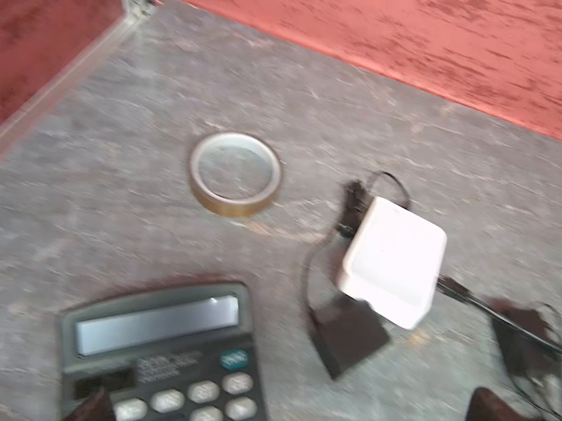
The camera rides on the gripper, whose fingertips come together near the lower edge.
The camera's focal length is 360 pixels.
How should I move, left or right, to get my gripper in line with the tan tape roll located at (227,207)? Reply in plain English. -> To grasp the tan tape roll located at (227,207), the jaws have to slide left.
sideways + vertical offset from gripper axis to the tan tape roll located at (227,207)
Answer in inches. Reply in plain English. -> To line the gripper up with the tan tape roll located at (227,207) in its own frame, it should move 2.1 inches to the left and 2.3 inches down.
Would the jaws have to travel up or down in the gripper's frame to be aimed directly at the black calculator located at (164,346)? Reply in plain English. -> In the gripper frame, pointing straight at the black calculator located at (164,346) requires the gripper to move down.
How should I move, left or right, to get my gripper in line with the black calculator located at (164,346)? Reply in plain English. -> To grasp the black calculator located at (164,346), the jaws have to slide left.
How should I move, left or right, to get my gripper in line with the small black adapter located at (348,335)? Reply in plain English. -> To grasp the small black adapter located at (348,335), the jaws have to slide right.
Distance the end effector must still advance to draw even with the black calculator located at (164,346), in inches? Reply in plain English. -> The remaining forward travel before the fingers are even with the black calculator located at (164,346) is 4.3 inches.
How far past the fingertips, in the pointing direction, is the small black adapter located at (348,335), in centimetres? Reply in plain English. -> The axial distance from the jaws to the small black adapter located at (348,335) is 13.5 centimetres.
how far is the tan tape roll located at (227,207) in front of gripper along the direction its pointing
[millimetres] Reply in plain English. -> The axial distance from the jaws to the tan tape roll located at (227,207) is 229 millimetres.
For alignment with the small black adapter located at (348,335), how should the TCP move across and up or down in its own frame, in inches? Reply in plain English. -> Aligning the claw with the small black adapter located at (348,335) in gripper coordinates takes 1.8 inches to the right and 4.4 inches down.
